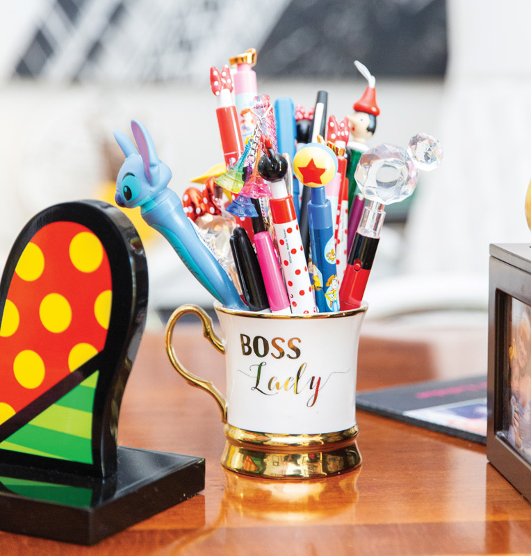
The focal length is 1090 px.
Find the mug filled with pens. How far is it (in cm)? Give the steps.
Location: (281, 264)
Opposite edges: (254, 52), (288, 476)
Apparent size = sqrt((288 - 254)**2 + (476 - 52)**2) = 425 px
Real size ~ 25.0 cm
Distance from the camera = focal length * real size / apparent size = 1090 * 25.0 / 425 = 64.1 cm
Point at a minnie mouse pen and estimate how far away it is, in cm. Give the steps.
Location: (287, 232)
Opposite edges: (266, 137), (305, 313)
Apparent size = sqrt((305 - 266)**2 + (313 - 137)**2) = 180 px
Real size ~ 10.2 cm
Distance from the camera = focal length * real size / apparent size = 1090 * 10.2 / 180 = 61.8 cm
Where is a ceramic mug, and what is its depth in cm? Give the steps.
Location: (284, 388)
Opposite edges: (216, 302), (336, 473)
Apparent size = sqrt((336 - 216)**2 + (473 - 302)**2) = 209 px
Real size ~ 12.3 cm
Distance from the camera = focal length * real size / apparent size = 1090 * 12.3 / 209 = 64.1 cm
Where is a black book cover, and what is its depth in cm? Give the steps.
Location: (434, 405)
Opposite edges: (356, 398), (485, 411)
Apparent size = sqrt((485 - 356)**2 + (411 - 398)**2) = 130 px
Real size ~ 9.5 cm
Distance from the camera = focal length * real size / apparent size = 1090 * 9.5 / 130 = 79.7 cm
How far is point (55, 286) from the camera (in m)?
0.602
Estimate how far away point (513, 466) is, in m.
0.633
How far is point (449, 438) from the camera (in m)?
0.735
